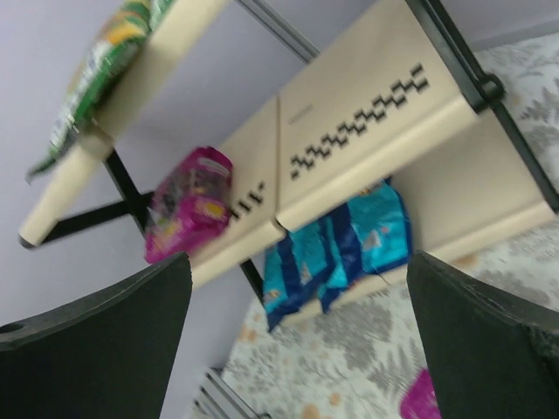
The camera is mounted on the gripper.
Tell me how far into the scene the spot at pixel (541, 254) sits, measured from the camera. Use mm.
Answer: 416 millimetres
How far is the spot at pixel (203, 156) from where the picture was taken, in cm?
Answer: 55.8 centimetres
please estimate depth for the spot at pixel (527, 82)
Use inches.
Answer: 20.5 inches
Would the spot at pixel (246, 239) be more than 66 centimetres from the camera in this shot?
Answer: no
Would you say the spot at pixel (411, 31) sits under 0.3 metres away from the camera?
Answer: no
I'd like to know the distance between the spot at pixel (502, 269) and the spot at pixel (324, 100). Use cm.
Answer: 30.1 centimetres
